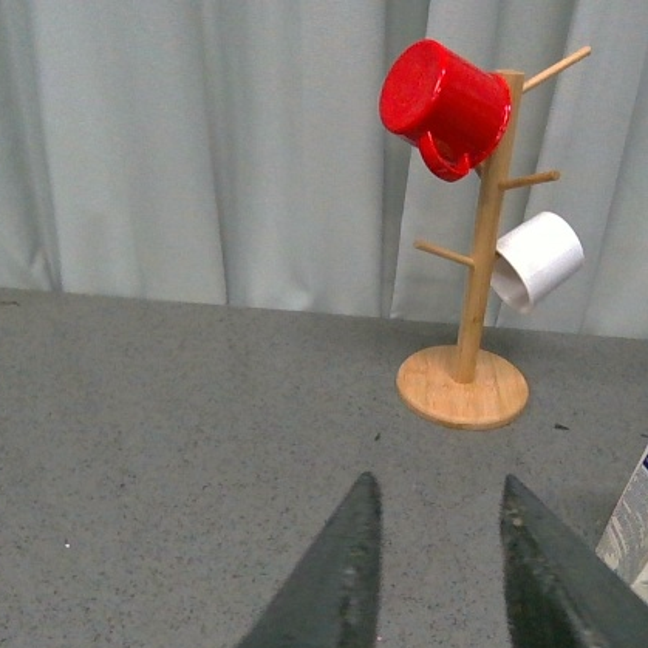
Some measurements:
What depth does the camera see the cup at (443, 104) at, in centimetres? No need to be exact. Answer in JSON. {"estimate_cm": 41}
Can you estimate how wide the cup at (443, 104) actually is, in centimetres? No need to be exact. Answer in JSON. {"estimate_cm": 9}
